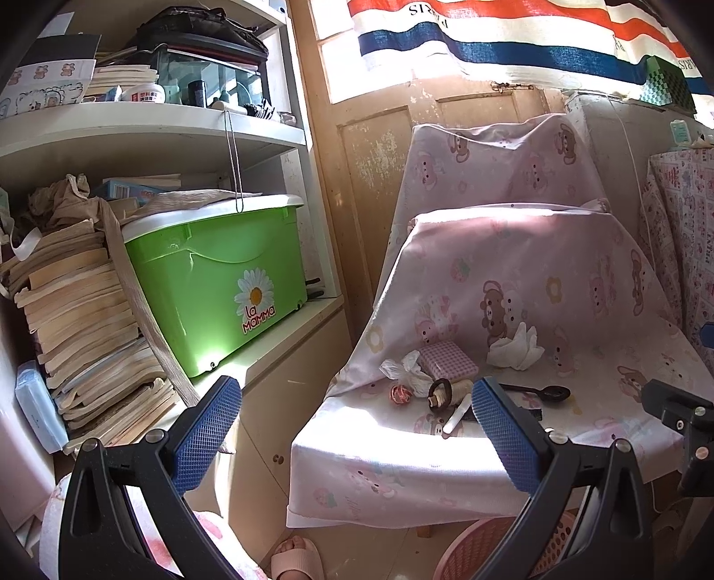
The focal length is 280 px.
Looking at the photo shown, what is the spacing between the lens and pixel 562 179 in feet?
1.32

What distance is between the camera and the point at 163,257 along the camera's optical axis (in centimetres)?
32.5

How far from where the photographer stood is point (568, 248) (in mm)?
278

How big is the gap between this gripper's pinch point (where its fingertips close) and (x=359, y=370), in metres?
0.23

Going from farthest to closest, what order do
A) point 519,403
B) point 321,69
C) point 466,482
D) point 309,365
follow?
point 321,69, point 309,365, point 519,403, point 466,482

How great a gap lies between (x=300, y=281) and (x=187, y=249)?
33.7 centimetres

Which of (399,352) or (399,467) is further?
(399,352)

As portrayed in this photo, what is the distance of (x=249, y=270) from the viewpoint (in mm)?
496

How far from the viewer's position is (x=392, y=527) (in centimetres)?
24.0

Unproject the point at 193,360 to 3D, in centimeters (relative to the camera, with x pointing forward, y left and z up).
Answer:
(38.9, 26.7, -10.4)

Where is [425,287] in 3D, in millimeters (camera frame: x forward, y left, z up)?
(360, -94, 14)

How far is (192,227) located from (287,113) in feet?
1.38

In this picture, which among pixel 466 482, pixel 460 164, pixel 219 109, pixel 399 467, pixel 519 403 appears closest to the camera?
pixel 466 482

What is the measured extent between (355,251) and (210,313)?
540 mm

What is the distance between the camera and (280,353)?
0.50m

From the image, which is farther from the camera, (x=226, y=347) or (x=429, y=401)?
(x=226, y=347)

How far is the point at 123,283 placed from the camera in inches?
10.74

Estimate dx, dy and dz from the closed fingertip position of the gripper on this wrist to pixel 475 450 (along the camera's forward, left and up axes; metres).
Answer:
(0.082, -0.115, -0.110)

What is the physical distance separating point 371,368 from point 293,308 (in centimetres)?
35.0

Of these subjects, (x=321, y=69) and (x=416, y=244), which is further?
(x=321, y=69)

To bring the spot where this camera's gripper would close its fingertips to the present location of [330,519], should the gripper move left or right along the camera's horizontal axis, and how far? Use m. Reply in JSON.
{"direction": "left", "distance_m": 0.029}

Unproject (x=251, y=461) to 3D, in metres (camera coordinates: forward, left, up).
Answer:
(0.402, 0.184, -0.291)

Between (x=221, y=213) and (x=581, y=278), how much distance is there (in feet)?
1.80

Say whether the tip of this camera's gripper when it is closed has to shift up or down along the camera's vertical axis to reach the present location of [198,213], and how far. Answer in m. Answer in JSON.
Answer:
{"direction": "up", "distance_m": 0.163}

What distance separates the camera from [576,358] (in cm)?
28.4

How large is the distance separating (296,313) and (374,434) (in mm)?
430

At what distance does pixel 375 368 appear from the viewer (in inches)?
13.80
